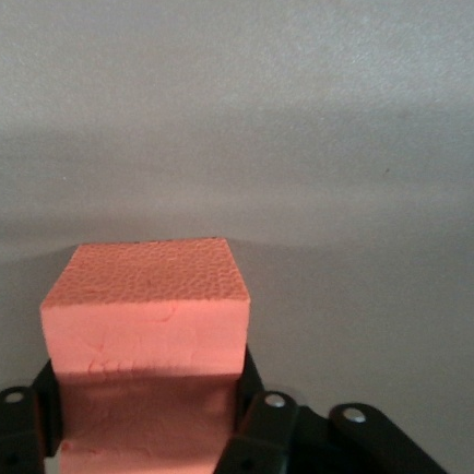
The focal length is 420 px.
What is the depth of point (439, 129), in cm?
16.4
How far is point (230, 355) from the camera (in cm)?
12.7
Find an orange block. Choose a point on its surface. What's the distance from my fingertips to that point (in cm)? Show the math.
Where the fingertips would meet: at (154, 376), depth ~ 16.4 cm
Orange block: at (145, 320), depth ~ 12.1 cm
Ahead = object depth - fingertip depth = 12.1 - 16.4 = -4.3 cm
Right of the fingertips ~ 0.0 cm
Down from the fingertips ~ -3.3 cm
Straight-line distance = sqrt(ahead**2 + right**2 + down**2) = sqrt((-4.3)**2 + 0.0**2 + (-3.3)**2) = 5.4 cm
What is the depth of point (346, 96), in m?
0.16
